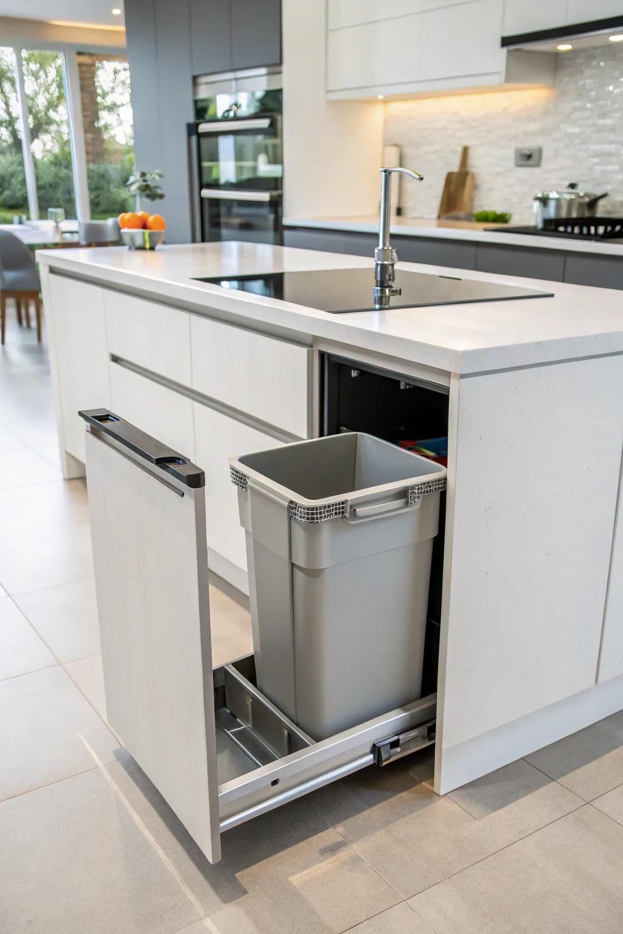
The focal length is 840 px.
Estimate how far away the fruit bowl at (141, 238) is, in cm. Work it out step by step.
Edge pixels: (121, 238), (163, 238)
Real size ≈ 15.9 cm
Apparent size = 163 - 121 = 42 px
Distance from the camera = focal length * real size / apparent size = 840 * 15.9 / 42 = 318.0 cm
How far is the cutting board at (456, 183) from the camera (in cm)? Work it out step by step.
Edge pixels: (463, 146), (456, 220)
Real size ≈ 40.4 cm
Apparent size = sqrt((463 - 456)^2 + (220 - 146)^2) = 74 px
Distance from the camera = focal length * real size / apparent size = 840 * 40.4 / 74 = 458.6 cm
